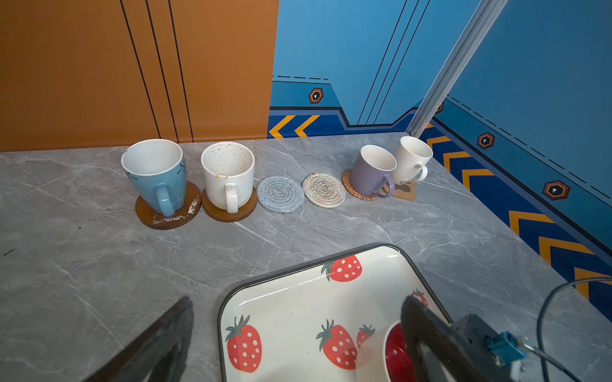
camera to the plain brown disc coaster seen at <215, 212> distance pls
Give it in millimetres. Around 411 mm.
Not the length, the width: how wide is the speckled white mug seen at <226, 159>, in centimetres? Around 7.9 cm.
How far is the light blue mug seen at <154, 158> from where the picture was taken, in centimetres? Around 36.5 cm.
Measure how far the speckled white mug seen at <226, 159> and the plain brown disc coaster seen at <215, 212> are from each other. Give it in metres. Around 0.098 m.
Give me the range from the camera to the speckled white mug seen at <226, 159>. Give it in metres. Around 0.421 m.
